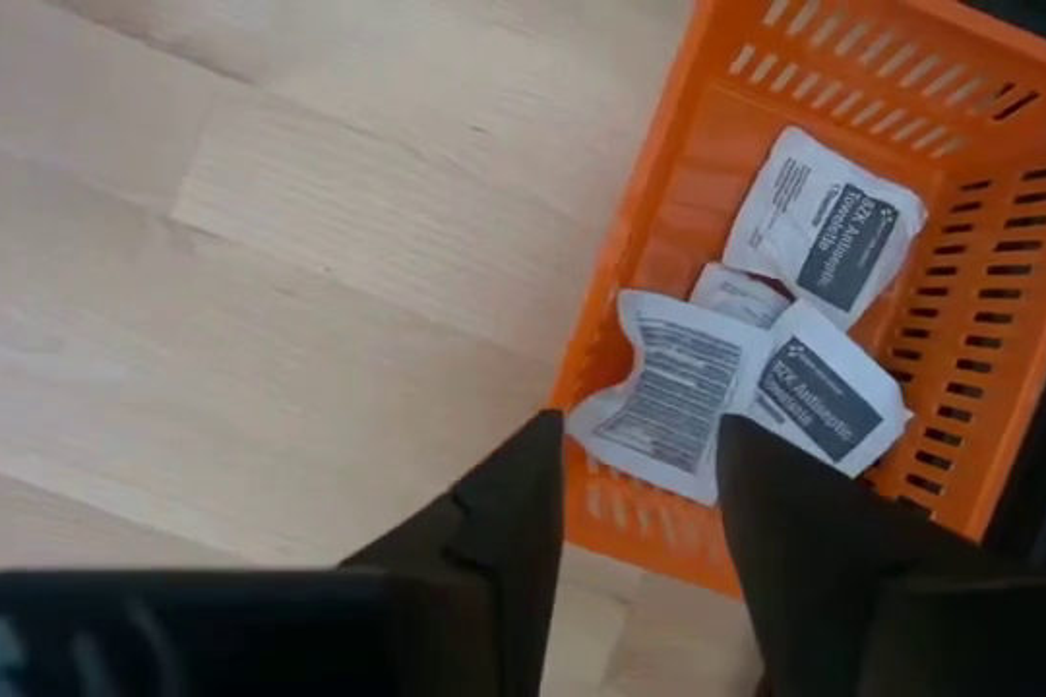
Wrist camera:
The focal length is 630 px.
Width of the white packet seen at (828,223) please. Approx. 0.052 metres.
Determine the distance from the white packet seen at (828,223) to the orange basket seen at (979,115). Approx. 0.048 metres.
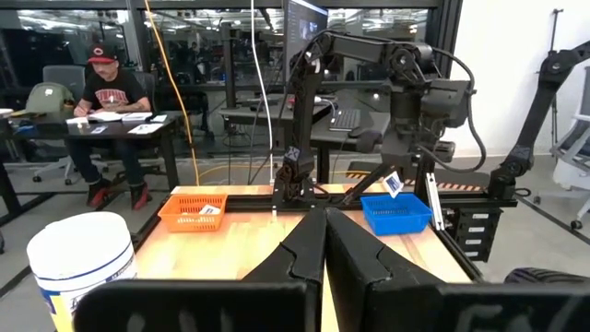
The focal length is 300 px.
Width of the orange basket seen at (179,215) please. Approx. 0.159 metres.
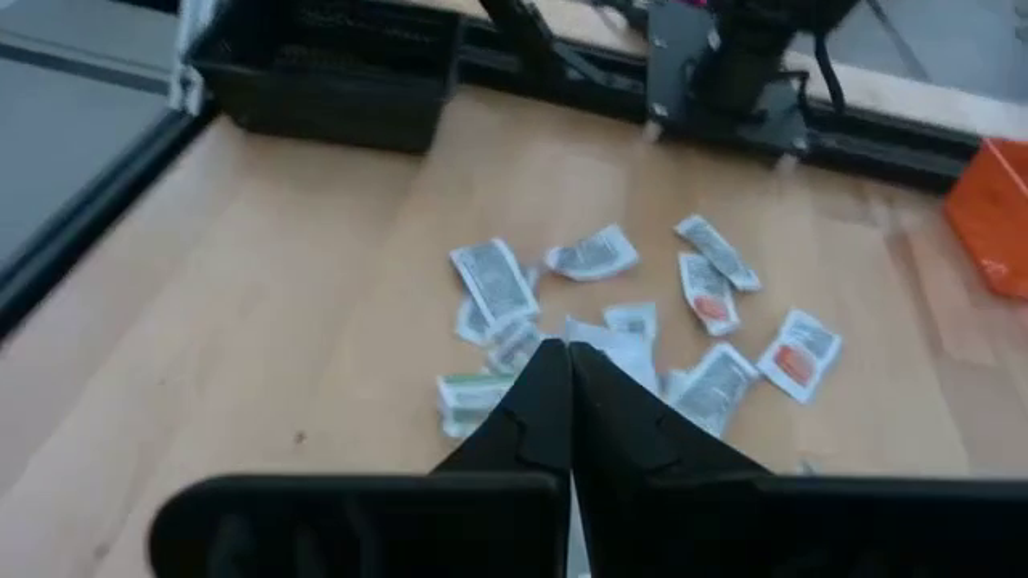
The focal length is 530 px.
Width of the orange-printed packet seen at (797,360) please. Approx. 0.032 metres.
